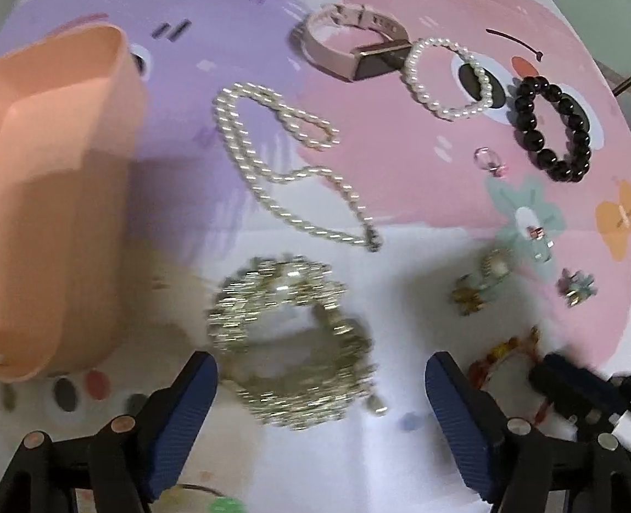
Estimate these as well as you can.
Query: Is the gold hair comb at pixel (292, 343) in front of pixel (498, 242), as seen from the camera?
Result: Yes.
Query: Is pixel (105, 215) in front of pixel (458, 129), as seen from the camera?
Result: Yes.
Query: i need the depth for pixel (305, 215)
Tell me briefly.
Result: Maybe 6.3 inches.
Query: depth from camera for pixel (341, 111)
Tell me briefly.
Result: Close to 6.9 inches.
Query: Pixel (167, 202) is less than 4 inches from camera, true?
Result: No.
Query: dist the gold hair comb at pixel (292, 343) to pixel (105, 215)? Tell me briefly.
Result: roughly 4.0 inches
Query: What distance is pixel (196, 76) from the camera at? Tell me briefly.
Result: Around 6.7 inches.
